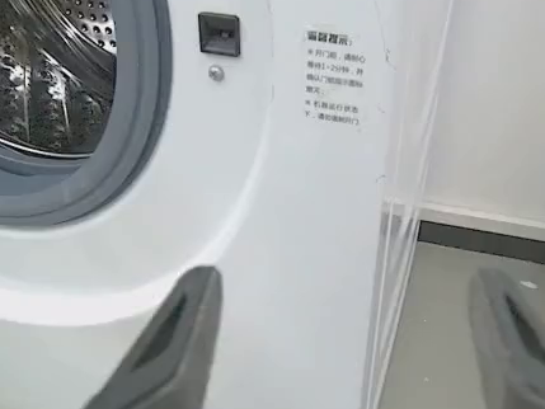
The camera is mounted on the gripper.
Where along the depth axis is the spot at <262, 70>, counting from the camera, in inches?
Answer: 13.8 inches
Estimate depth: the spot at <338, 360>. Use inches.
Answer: 17.0 inches
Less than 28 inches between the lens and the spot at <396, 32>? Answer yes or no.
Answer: yes
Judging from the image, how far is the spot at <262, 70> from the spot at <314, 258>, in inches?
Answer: 4.6 inches
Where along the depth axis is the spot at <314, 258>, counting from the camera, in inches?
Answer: 15.2 inches
